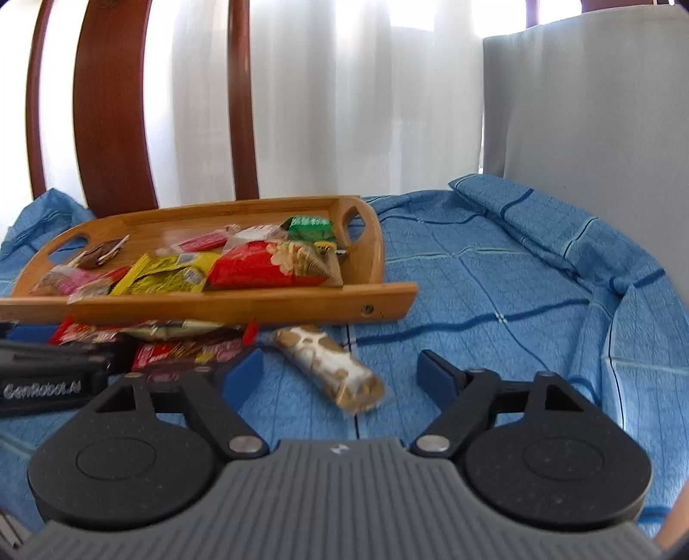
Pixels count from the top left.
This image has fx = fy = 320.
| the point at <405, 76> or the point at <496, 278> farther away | the point at <405, 76> |
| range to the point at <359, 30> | 0.420 metres |
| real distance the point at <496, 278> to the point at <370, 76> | 0.421 metres |
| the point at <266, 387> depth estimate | 0.151 metres |
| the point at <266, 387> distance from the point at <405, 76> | 0.530 metres |
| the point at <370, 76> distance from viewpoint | 0.479 metres |
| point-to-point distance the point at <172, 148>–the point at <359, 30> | 0.358 metres |
